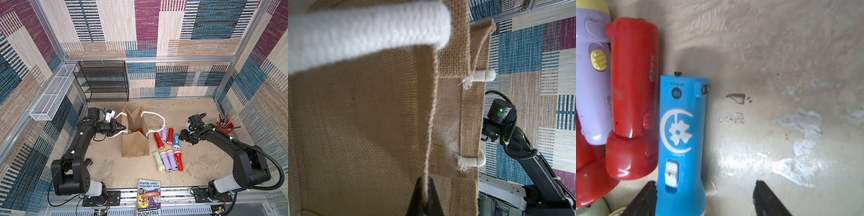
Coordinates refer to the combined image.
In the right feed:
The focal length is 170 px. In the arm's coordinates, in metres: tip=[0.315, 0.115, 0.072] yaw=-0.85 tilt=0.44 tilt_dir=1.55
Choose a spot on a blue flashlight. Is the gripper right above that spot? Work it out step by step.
Blue flashlight: pixel (681, 137)
Where the gripper would land: (728, 149)
Gap right in the image ≈ -0.028 m
Gap up in the image ≈ 0.019 m
Image right, in the arm's axes = (cos(yaw), sin(yaw)) = (cos(-0.85), sin(-0.85)) = (0.660, -0.751)
Image up, in the arm's axes = (-sin(yaw), cos(yaw)) = (0.751, 0.660)
Move = gap right · image right + gap up · image up = -0.028 · (0.660, -0.751) + 0.019 · (0.751, 0.660) = (-0.004, 0.034) m
New position = tip + move = (0.315, 0.115) + (-0.004, 0.034) = (0.311, 0.149) m
Length of the move = √((-0.004)² + 0.034²) = 0.034 m
Lined up (within 0.02 m)? 0.034 ≥ 0.02, so no
